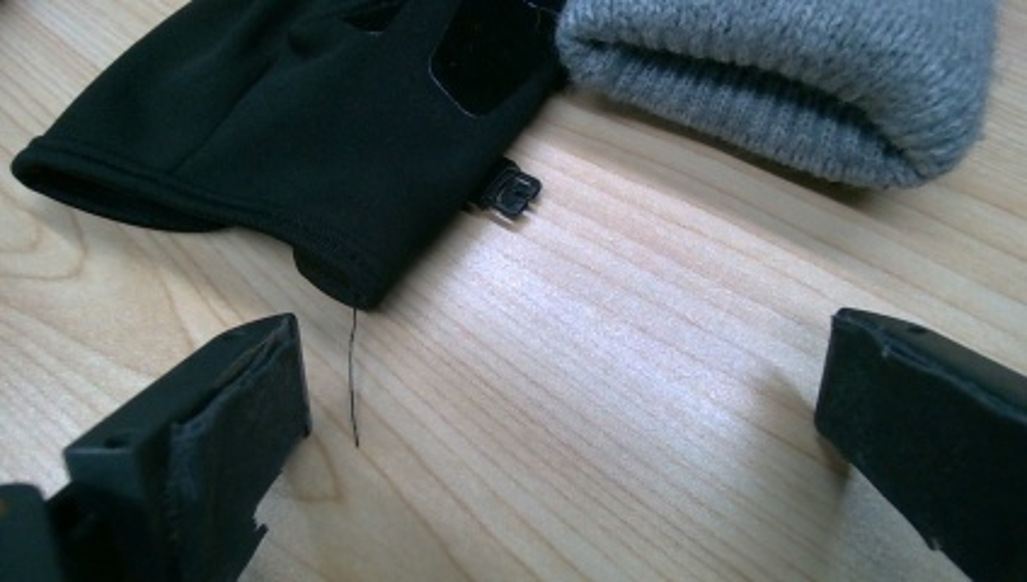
Prompt: Which way should the gripper drift, right or left, to steer clear of the black glove?
Response: Right.

Prompt: If the photo were rotated a quarter turn counterclockwise, would the black glove end up nearer the bottom or top?
Response: Bottom.

